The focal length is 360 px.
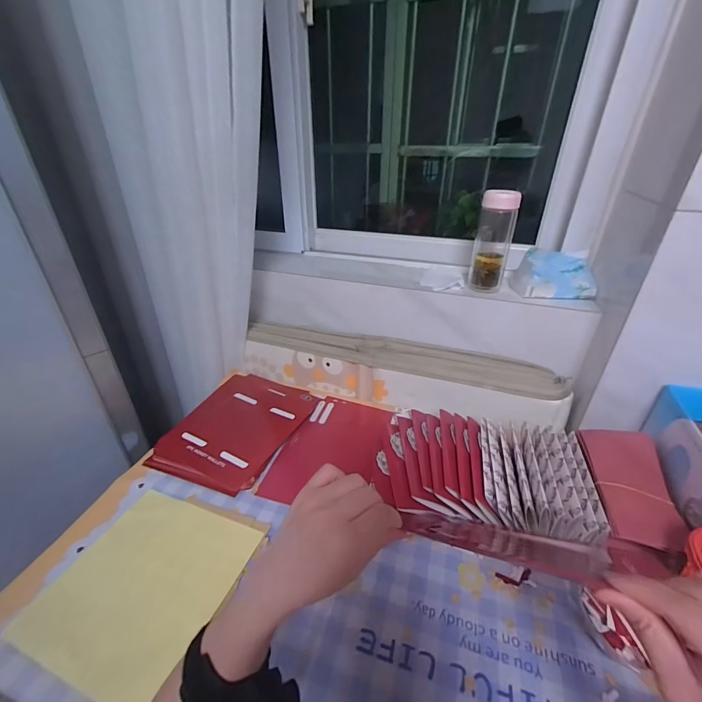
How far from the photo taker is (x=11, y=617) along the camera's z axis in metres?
0.413

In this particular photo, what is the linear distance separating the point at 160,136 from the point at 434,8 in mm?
696

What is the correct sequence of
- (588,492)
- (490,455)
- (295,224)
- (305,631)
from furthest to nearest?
(295,224) > (490,455) > (588,492) > (305,631)

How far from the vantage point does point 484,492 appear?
0.497 m

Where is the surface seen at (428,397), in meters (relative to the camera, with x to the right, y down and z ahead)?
(0.146, 0.087, 0.673)

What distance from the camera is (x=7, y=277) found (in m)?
0.792

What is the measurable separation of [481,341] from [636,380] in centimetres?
26.2

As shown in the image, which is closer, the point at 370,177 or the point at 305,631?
the point at 305,631

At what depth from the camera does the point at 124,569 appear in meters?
0.410

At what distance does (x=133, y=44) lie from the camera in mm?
552

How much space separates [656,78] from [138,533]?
993 mm

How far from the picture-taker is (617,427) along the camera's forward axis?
61.3cm

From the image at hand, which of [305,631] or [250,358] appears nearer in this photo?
[305,631]

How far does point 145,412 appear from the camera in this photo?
100.4 cm

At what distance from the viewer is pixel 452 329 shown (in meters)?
0.751

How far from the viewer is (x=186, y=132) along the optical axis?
590 millimetres

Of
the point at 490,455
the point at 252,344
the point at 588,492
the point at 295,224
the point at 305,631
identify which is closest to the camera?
the point at 305,631

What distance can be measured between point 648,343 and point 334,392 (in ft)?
1.824

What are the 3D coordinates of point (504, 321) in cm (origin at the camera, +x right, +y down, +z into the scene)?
(30.6, -5.8, 71.1)

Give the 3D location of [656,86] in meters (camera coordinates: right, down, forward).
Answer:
(0.484, -0.420, 0.566)

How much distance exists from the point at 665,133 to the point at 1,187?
0.982m

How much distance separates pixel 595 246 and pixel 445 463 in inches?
20.18

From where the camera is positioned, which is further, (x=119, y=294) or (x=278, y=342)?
(x=119, y=294)
